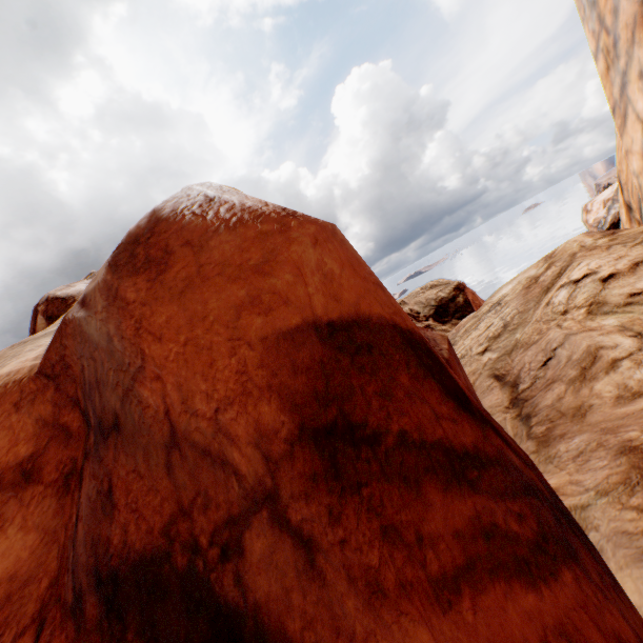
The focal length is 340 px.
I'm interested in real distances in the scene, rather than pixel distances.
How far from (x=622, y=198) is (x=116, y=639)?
19510mm

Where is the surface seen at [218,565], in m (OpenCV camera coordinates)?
(-0.52, 1.22, 1.70)

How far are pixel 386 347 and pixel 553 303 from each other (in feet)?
43.7

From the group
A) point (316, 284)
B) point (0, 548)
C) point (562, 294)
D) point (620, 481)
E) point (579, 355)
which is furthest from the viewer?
point (562, 294)

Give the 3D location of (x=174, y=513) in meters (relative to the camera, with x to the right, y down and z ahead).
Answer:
(-0.85, 1.11, 1.96)

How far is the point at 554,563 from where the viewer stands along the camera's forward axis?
1301mm

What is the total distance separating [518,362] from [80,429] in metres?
12.4

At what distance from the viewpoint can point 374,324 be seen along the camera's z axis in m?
1.78

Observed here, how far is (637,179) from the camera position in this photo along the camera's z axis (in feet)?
22.0

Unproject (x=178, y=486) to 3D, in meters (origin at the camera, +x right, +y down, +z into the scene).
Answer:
(-0.83, 0.95, 1.95)

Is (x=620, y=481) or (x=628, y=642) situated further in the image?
(x=620, y=481)

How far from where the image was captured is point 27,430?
3.71 m

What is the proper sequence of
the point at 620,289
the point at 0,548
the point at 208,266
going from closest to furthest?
the point at 208,266 → the point at 0,548 → the point at 620,289

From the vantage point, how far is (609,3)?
5985mm

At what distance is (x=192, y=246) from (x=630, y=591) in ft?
20.3

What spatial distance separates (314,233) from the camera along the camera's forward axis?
2.01 m

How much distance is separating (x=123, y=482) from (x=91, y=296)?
1466 millimetres

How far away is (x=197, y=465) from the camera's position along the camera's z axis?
186cm

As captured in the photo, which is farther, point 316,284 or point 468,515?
point 316,284

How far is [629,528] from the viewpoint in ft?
15.3

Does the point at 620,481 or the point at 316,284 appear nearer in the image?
the point at 316,284

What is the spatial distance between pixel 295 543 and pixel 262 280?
49.5 inches

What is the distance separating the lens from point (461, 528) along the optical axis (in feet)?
4.28
